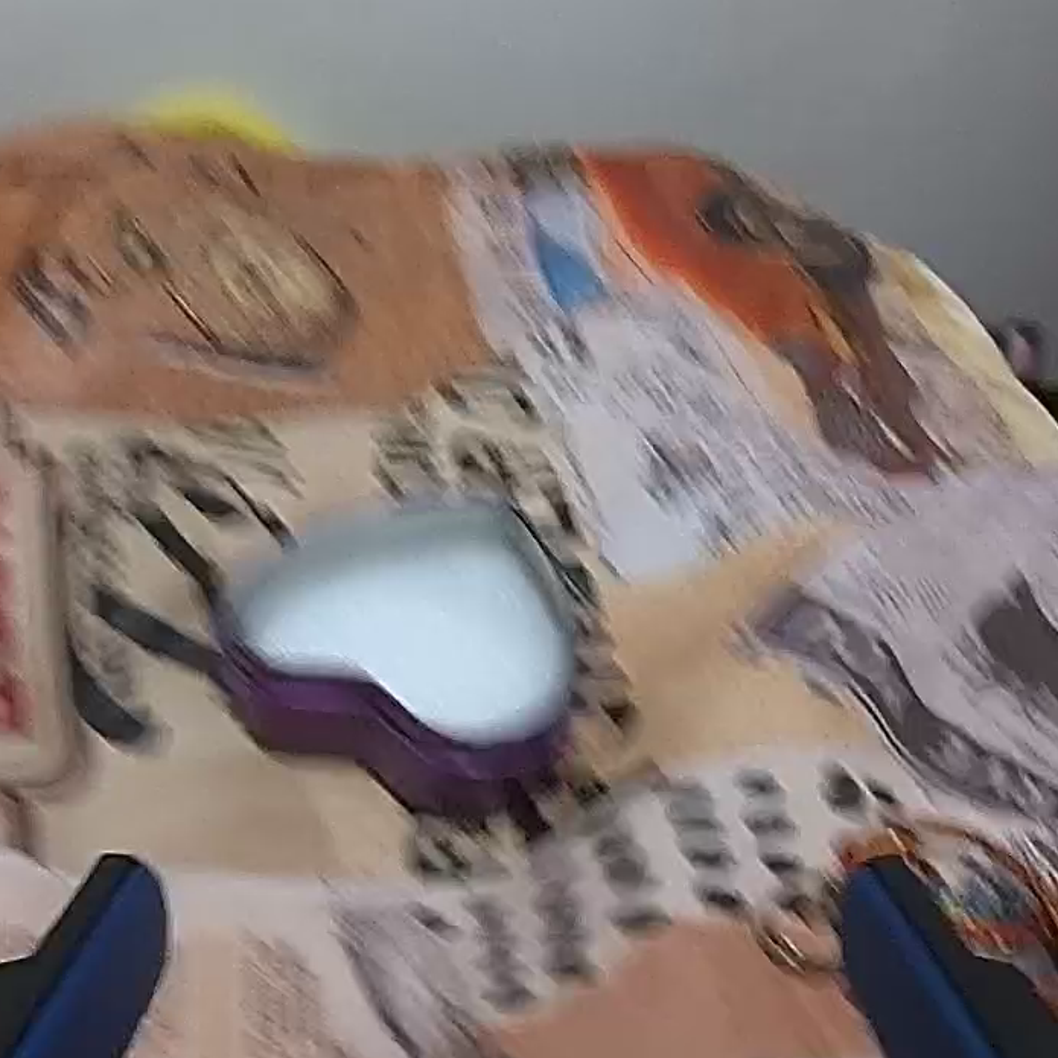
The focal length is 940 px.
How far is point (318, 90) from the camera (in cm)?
121.6
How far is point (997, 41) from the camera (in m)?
1.310
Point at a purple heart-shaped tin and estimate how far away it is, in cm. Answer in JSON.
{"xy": [419, 649], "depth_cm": 25.8}
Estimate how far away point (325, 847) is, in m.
0.234
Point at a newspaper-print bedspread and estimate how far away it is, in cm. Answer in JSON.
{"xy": [350, 1007], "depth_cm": 19.6}
